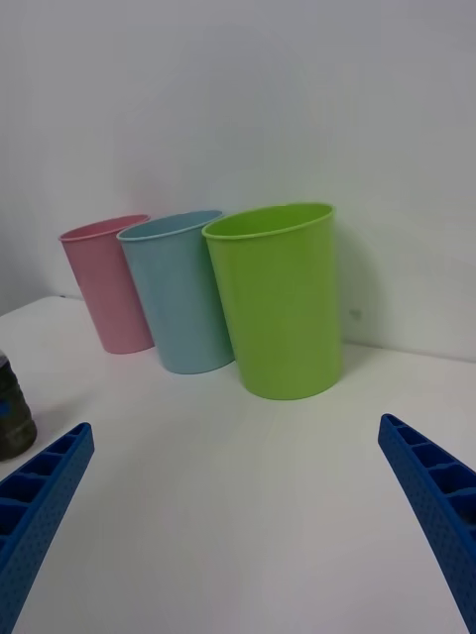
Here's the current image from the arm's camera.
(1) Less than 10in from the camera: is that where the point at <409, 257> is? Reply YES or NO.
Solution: NO
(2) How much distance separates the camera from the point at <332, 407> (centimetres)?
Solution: Looks like 48cm.
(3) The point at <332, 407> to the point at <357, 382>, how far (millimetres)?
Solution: About 61mm.
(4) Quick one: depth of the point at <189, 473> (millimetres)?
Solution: 427mm from the camera.
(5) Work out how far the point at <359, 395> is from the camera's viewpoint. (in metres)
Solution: The point at <359, 395> sits about 0.49m away.
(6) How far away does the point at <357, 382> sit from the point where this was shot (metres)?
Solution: Around 0.52m.
